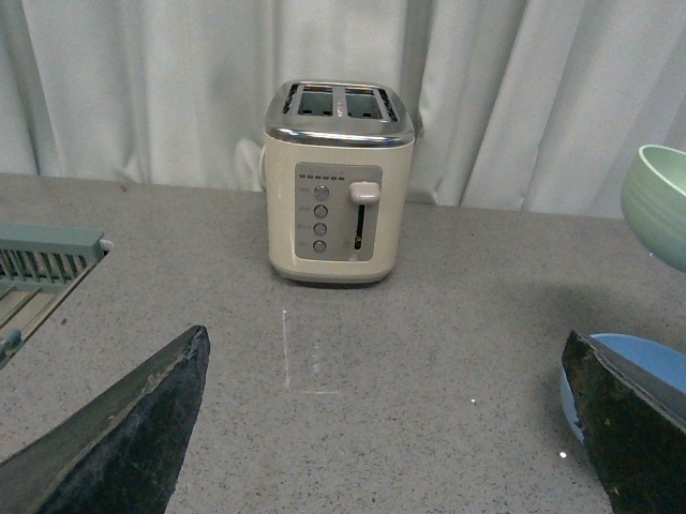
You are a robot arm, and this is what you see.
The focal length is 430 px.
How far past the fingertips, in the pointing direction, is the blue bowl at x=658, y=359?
About 20.0 centimetres
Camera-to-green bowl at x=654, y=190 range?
About 31.7 centimetres
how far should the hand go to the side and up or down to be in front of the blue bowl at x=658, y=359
Right by 26.7 centimetres / down by 19.2 centimetres
